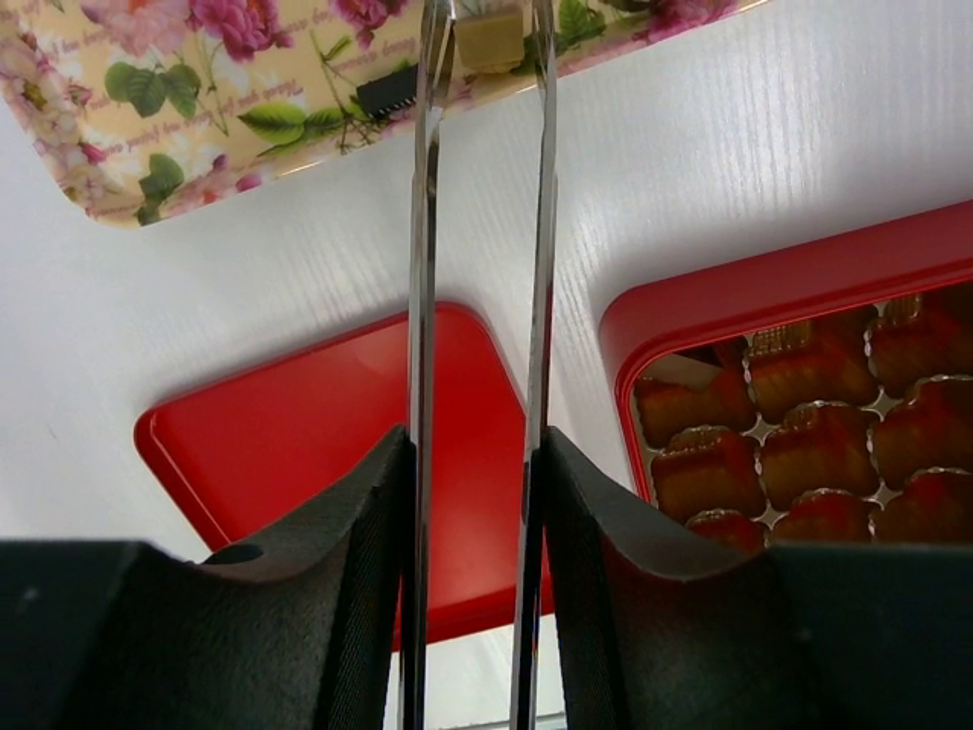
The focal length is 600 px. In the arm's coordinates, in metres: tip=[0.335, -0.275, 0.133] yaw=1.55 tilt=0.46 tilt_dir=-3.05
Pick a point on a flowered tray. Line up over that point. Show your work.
Flowered tray: at (160, 107)
Spot straight below the gripper: (491, 300)
Error right in the picture ≈ -0.128 m
Error up in the picture ≈ 0.077 m
Picture right, in the arm's axes = (cos(yaw), sin(yaw)) = (cos(1.55), sin(1.55)) = (0.021, 1.000)
Picture up, in the arm's axes = (-sin(yaw), cos(yaw)) = (-1.000, 0.021)
Move = error right × picture right + error up × picture up = -0.128 × (0.021, 1.000) + 0.077 × (-1.000, 0.021) = (-0.080, -0.126) m
Goal = tip + move = (0.335, -0.275) + (-0.080, -0.126) = (0.255, -0.401) m
Distance to move = √((-0.080)² + (-0.126)²) = 0.149 m
Lined up before the move (within 0.02 m)? 0.149 ≥ 0.02, so no
